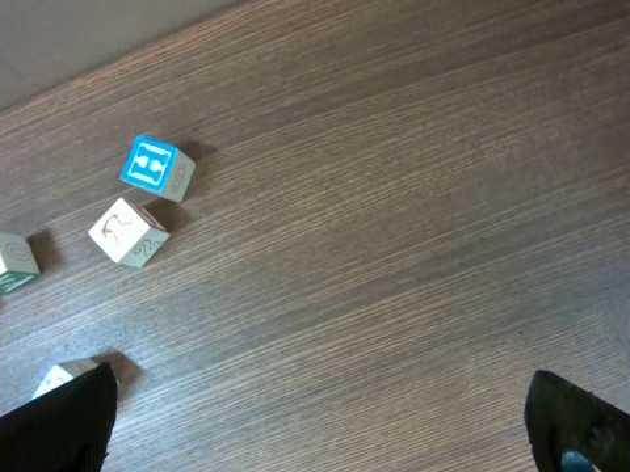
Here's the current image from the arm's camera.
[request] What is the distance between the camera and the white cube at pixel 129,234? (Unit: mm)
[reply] 259mm
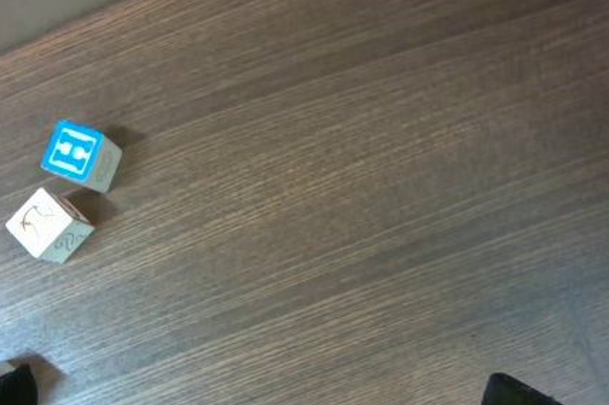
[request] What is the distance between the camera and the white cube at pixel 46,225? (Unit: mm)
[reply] 260mm
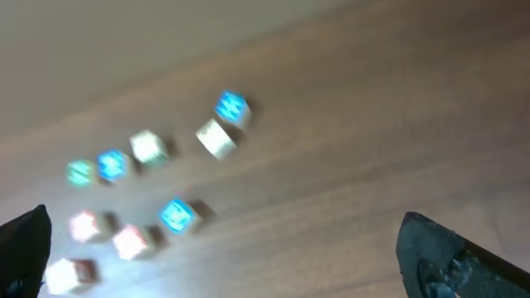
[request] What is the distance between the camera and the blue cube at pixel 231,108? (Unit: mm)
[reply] 467mm
